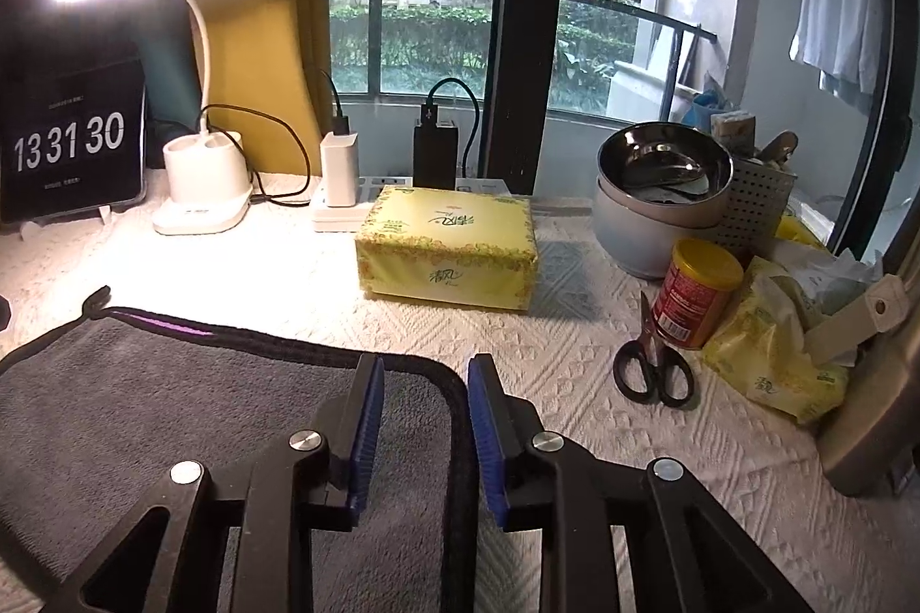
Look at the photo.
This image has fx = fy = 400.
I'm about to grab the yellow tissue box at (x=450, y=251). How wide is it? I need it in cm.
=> 11.9 centimetres.
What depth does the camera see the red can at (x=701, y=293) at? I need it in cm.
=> 21.9 centimetres.
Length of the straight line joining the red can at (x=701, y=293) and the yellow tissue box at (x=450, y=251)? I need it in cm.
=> 17.2 centimetres.
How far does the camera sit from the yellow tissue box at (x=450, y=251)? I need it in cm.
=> 25.5 centimetres.
